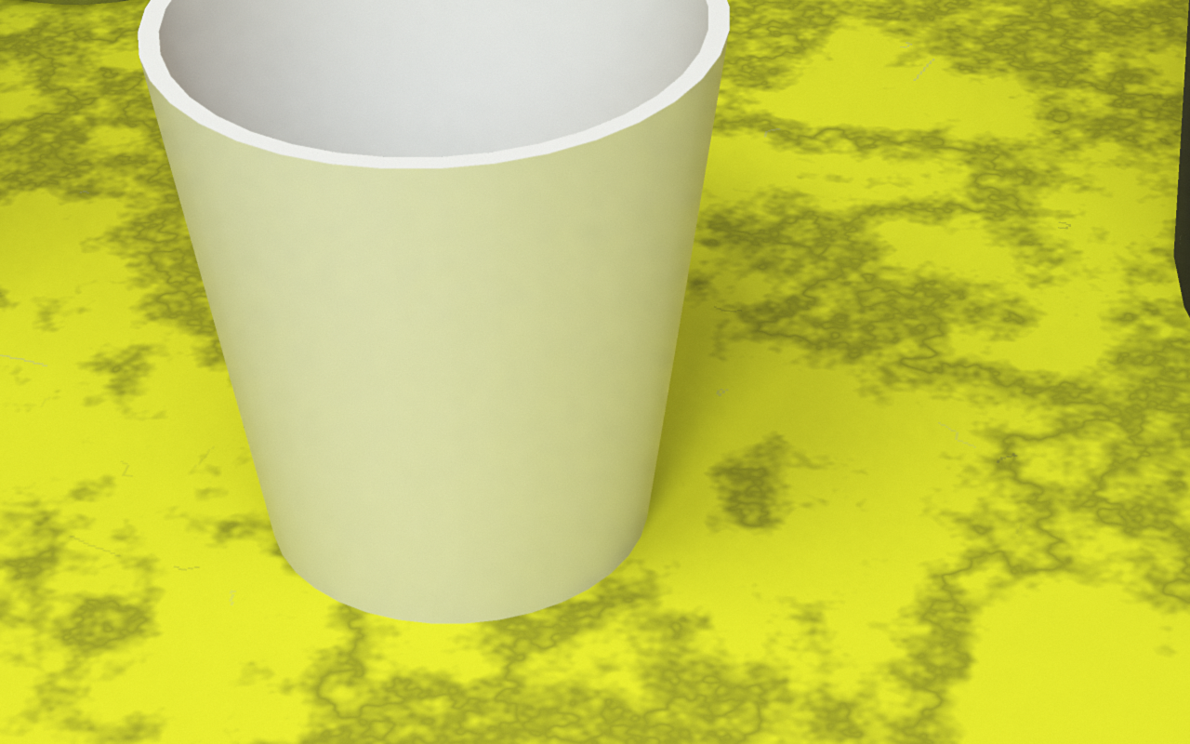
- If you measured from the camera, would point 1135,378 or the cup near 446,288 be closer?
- The cup near 446,288
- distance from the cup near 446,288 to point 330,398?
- 30 millimeters
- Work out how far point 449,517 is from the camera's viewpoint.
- 485 millimeters
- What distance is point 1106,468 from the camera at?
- 530 millimeters
